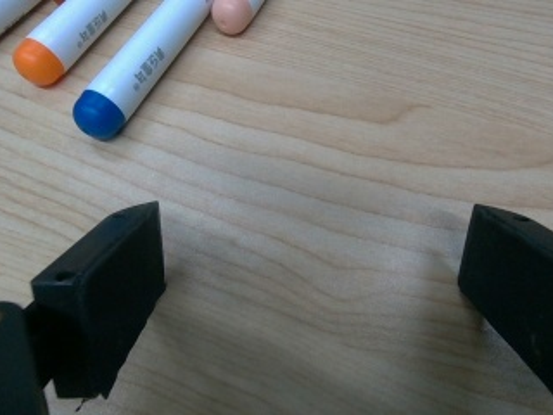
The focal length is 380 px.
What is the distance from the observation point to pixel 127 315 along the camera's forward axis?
0.073m

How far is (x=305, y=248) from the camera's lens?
0.349 feet

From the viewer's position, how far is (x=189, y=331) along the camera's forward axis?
96 mm

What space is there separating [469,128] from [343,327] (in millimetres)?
80

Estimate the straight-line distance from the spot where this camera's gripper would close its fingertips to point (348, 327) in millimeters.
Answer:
29

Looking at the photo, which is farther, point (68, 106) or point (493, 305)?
point (68, 106)

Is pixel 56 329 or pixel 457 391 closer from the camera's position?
pixel 56 329

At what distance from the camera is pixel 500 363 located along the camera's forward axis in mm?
93

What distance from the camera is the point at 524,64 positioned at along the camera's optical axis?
0.459 ft

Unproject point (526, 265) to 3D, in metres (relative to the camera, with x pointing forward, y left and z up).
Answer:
(0.071, -0.047, -0.011)

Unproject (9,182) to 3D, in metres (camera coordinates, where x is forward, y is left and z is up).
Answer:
(0.116, 0.084, 0.008)

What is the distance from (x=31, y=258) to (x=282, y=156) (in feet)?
0.260

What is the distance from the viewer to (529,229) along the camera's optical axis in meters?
0.075

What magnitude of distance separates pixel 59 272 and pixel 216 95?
0.089 meters

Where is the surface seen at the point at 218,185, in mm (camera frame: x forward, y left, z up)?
(116, 18, 7)

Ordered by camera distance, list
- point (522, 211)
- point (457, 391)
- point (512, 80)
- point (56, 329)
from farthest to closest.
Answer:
point (512, 80) > point (522, 211) > point (457, 391) > point (56, 329)

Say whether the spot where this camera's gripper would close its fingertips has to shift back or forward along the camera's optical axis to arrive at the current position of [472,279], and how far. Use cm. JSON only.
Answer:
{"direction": "back", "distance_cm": 2.5}

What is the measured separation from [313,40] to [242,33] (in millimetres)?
28

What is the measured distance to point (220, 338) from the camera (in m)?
0.096

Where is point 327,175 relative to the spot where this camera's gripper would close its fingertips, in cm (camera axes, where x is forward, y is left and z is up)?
(0.5, -0.8, 1.8)

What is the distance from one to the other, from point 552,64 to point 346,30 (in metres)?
0.078

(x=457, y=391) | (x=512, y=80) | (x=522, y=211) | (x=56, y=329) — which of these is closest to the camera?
(x=56, y=329)

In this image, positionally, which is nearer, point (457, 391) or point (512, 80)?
point (457, 391)

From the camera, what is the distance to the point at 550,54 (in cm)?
14.3

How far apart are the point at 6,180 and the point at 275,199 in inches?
3.36

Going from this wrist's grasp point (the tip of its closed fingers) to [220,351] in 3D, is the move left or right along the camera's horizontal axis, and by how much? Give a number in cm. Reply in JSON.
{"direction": "left", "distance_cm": 2.2}

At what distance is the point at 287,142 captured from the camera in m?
0.123
